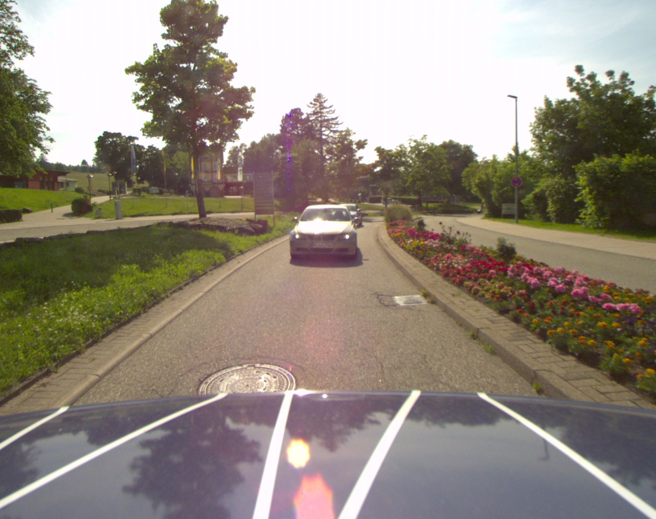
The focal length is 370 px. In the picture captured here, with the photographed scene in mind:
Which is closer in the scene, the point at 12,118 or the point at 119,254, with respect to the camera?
the point at 119,254

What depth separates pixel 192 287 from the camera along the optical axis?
6783 millimetres

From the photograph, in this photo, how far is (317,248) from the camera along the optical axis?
10.1 m

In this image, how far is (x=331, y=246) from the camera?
1019 centimetres

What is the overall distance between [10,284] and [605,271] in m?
11.6

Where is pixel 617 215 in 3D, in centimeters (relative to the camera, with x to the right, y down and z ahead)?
(1114, -182, 1585)

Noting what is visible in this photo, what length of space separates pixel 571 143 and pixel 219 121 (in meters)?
19.2

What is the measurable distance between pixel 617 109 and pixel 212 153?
2069 centimetres

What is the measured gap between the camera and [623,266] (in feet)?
32.8

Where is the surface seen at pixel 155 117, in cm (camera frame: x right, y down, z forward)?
(-660, -534, 1303)

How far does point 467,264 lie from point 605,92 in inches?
738

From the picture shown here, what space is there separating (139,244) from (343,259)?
18.0ft

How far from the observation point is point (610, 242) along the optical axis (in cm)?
1431

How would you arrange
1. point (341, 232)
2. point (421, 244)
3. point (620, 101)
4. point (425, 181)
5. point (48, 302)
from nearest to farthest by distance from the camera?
point (48, 302), point (341, 232), point (421, 244), point (620, 101), point (425, 181)

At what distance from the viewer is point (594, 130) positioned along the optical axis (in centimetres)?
1911

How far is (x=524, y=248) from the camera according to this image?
43.9 ft

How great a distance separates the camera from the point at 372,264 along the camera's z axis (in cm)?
1000

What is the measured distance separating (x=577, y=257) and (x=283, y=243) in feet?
29.9

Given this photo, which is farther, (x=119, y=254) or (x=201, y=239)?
(x=201, y=239)

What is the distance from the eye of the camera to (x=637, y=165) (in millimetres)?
15335

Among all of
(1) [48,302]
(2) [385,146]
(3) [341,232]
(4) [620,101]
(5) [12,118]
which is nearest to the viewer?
(1) [48,302]

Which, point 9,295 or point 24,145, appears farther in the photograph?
point 24,145

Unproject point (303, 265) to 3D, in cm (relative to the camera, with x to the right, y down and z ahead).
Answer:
(-71, 14, 972)
